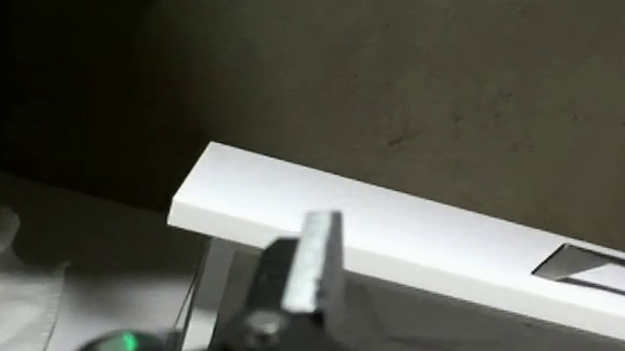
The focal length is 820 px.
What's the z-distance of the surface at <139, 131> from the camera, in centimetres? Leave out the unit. 143.3
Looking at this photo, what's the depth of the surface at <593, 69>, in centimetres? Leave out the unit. 140.6
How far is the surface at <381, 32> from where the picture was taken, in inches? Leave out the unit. 55.0
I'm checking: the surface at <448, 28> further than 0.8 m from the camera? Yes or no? Yes
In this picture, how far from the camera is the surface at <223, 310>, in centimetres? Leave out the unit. 57.6
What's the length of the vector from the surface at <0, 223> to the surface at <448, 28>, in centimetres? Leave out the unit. 78.2
